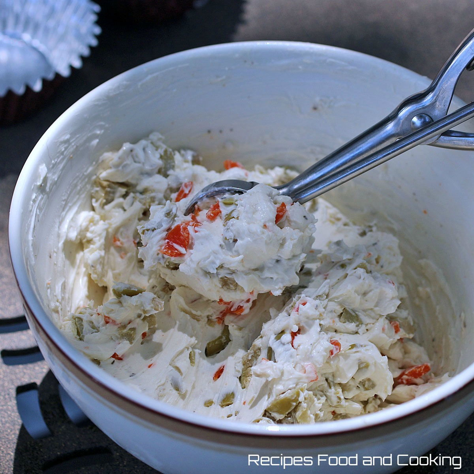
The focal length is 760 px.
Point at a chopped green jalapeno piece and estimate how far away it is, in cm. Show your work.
Position in the image: (284, 402)
Opposite edges: (269, 412), (301, 390)
Apparent span = √((301 − 269)² + (412 − 390)²) = 39 px
True span ≈ 1.2 cm
Depth = focal length × true span / apparent span = 760 × 1.2 / 39 = 23.4 cm
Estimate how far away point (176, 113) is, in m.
0.304
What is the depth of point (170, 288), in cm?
28.0
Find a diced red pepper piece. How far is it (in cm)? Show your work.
Position in the image: (412, 374)
Opposite edges: (396, 382), (429, 365)
Apparent span = √((429 − 396)² + (382 − 365)²) = 37 px
True span ≈ 1.3 cm
Depth = focal length × true span / apparent span = 760 × 1.3 / 37 = 26.7 cm
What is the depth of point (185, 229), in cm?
26.0
